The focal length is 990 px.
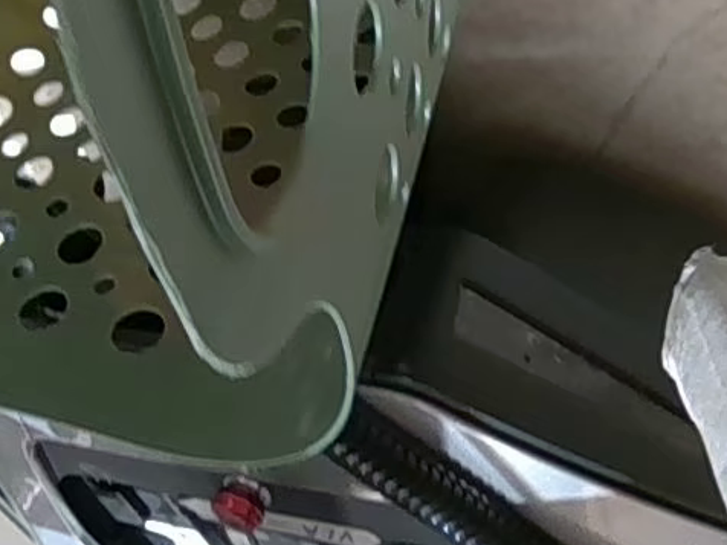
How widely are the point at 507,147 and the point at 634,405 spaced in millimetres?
242

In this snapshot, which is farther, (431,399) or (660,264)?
(660,264)

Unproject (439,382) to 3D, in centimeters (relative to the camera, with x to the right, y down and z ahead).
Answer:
(2.6, 4.0, 36.5)

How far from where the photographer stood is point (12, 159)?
39.7 cm

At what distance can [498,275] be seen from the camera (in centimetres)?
40.8

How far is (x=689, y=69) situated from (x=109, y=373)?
1.174 ft

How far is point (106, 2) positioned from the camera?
0.11 m

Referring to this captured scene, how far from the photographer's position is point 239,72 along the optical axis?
0.41 metres

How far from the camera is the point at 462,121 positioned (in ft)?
1.99

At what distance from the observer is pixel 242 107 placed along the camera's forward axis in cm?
39.7

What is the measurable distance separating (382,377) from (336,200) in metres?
0.16

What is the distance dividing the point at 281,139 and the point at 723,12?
0.827 ft

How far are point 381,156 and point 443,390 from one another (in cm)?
13.8

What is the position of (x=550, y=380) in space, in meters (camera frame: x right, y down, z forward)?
(0.070, 0.042, 0.390)

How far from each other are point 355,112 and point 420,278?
0.18m

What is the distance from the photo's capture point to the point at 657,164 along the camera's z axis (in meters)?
0.59

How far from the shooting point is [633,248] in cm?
55.9

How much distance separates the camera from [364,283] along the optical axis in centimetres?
24.2

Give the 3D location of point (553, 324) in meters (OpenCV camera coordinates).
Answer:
(0.074, 0.021, 0.406)
